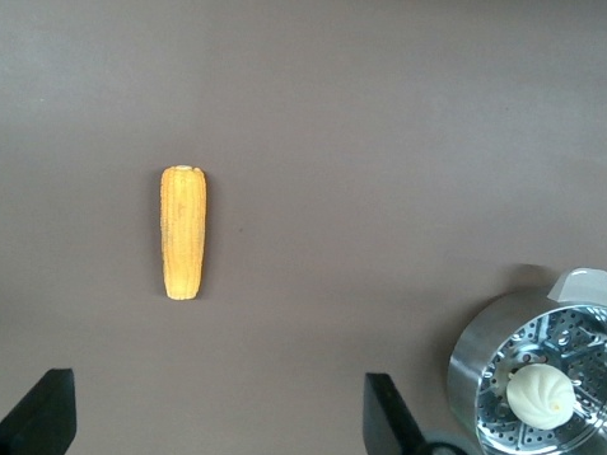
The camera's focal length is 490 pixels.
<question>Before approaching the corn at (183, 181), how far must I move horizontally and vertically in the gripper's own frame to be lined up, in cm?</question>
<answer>Go 6.6 cm left and 4.2 cm up.</answer>
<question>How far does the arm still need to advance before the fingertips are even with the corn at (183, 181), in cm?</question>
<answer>Around 39.3 cm forward.</answer>
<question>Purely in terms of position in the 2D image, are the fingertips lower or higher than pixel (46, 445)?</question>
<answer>The fingertips are higher in the 2D image.</answer>
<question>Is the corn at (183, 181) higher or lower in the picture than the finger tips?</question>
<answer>The corn at (183, 181) is higher in the picture.</answer>
